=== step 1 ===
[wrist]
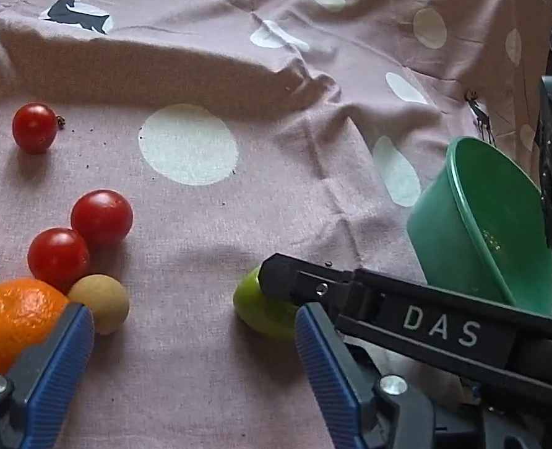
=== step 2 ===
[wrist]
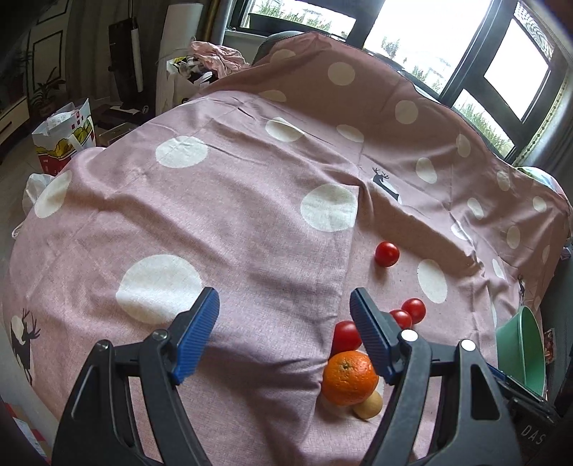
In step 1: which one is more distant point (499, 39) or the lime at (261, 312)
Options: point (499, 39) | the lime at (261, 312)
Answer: point (499, 39)
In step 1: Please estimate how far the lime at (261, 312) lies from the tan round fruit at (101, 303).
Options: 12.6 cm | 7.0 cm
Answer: 7.0 cm
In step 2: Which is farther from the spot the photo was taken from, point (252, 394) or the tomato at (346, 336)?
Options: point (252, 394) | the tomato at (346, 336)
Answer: the tomato at (346, 336)
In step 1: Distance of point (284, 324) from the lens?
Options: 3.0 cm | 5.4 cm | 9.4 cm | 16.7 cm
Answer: 16.7 cm
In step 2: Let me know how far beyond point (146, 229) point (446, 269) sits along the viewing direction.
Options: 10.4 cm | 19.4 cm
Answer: 10.4 cm
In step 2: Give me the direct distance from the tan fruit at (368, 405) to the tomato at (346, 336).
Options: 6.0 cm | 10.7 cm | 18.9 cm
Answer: 6.0 cm
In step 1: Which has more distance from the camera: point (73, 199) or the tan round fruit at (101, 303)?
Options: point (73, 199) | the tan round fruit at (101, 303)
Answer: point (73, 199)
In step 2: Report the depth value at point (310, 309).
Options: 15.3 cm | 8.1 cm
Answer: 15.3 cm
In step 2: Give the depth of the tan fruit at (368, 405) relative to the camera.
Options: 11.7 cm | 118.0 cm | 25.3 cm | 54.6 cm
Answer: 11.7 cm
